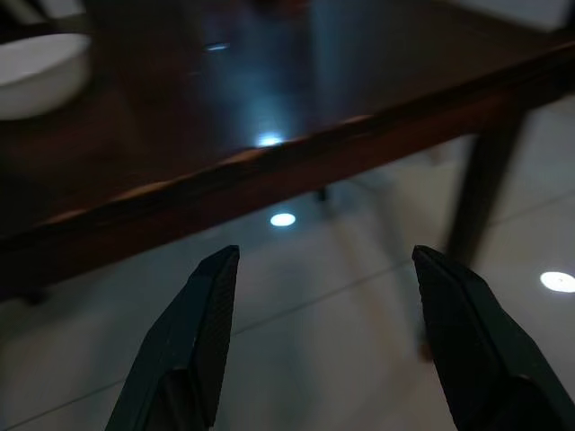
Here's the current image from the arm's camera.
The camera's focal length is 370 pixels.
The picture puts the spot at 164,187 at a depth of 0.232 metres.
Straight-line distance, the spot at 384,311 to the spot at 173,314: 0.848 metres.
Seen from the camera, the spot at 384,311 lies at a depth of 0.858 metres.
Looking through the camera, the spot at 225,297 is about 0.090 metres away.
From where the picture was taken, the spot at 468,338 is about 0.076 metres away.
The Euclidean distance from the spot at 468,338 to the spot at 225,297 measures 0.056 metres.
